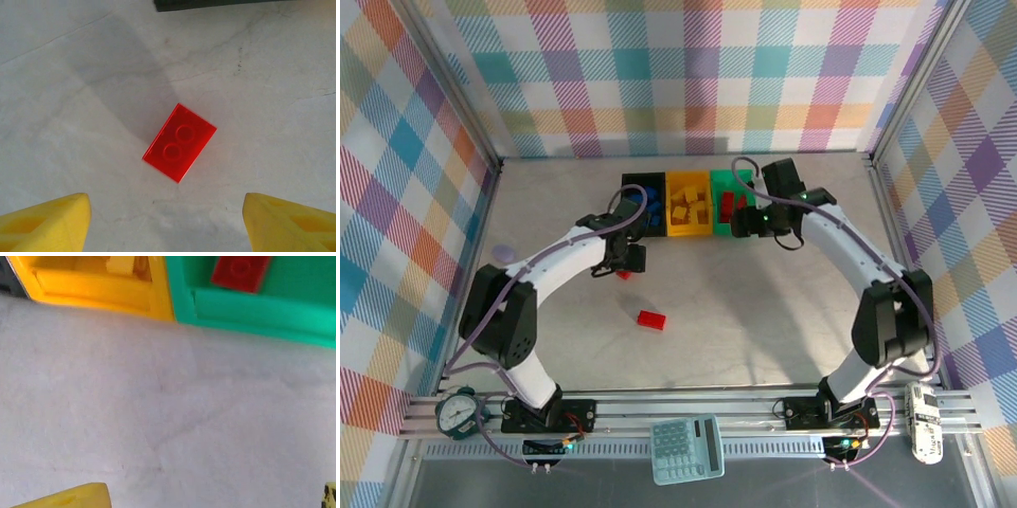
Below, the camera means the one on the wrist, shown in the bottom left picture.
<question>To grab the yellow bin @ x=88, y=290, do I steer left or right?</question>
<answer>Left</answer>
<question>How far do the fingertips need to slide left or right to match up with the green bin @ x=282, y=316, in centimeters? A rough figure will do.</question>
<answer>Right 4 centimeters</answer>
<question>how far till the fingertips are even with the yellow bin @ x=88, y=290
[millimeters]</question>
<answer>Around 168 millimeters</answer>
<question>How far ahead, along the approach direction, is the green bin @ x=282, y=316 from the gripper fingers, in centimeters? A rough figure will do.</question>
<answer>Around 13 centimeters</answer>
